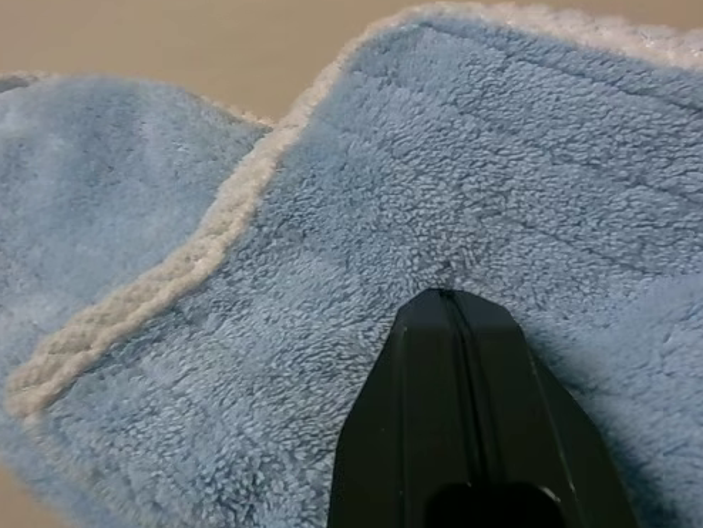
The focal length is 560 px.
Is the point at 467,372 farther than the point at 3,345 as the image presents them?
No

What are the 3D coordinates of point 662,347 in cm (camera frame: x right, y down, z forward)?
(4.5, 1.2, 7.8)

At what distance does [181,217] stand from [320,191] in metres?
0.032

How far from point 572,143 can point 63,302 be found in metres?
0.103

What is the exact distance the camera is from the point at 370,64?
0.390ft

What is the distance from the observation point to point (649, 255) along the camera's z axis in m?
0.088

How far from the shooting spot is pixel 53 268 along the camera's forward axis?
12.2 cm

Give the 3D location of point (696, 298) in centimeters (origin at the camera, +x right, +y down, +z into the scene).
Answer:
(5.1, 0.5, 7.9)

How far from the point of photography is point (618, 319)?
0.085 meters

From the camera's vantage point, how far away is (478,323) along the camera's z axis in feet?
0.254

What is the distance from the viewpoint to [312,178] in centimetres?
11.1

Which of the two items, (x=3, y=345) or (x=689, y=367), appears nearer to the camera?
(x=689, y=367)

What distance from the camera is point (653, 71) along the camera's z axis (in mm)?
92

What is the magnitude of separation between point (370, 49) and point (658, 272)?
0.242 ft

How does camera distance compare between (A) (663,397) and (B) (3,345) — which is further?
(B) (3,345)

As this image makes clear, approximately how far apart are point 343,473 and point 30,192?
0.369 feet

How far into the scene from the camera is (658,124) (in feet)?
0.296

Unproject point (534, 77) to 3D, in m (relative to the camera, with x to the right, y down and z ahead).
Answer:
(0.034, -0.035, 0.103)

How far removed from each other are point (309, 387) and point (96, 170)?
8.3 cm

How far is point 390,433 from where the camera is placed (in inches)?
2.56

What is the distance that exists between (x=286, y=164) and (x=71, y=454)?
64 millimetres
